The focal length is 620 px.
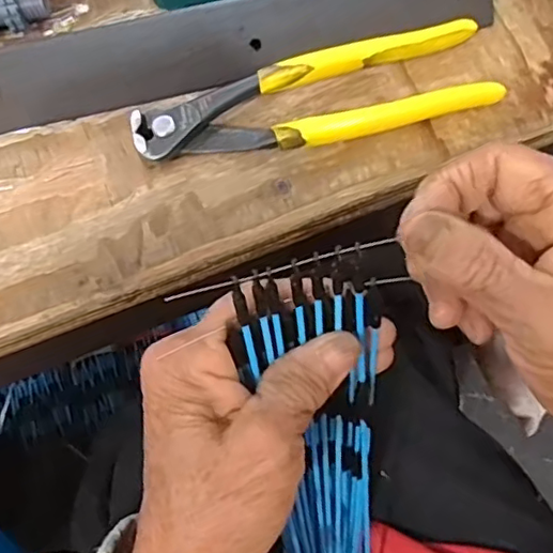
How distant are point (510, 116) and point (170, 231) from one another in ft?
0.535

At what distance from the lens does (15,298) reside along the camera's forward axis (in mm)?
261

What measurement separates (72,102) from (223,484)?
0.632ft

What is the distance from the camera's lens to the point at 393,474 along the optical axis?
14.45 inches

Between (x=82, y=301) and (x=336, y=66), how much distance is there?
0.512 ft

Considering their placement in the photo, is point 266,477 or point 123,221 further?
point 123,221

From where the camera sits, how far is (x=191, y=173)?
282mm

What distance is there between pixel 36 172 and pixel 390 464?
0.826 feet

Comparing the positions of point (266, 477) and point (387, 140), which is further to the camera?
point (387, 140)

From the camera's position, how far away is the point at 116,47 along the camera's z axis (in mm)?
282

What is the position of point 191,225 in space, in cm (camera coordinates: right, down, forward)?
(-3.7, -2.3, 27.2)

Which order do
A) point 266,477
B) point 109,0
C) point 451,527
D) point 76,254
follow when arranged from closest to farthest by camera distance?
point 266,477 < point 76,254 < point 109,0 < point 451,527

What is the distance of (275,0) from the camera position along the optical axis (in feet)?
0.939

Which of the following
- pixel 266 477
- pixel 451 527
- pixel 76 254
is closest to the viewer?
pixel 266 477

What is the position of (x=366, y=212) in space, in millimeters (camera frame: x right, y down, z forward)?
(40, -29, 282)

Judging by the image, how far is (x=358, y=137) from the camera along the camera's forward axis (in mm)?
284

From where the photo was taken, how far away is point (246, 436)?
20.2cm

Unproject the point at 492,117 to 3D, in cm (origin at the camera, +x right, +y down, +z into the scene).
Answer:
(9.9, -7.3, 28.5)

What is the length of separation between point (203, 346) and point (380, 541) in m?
0.211

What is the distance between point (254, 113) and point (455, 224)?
0.125 m

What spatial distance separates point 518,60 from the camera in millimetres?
297

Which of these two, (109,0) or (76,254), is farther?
(109,0)

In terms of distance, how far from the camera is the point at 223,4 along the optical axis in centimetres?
28.4
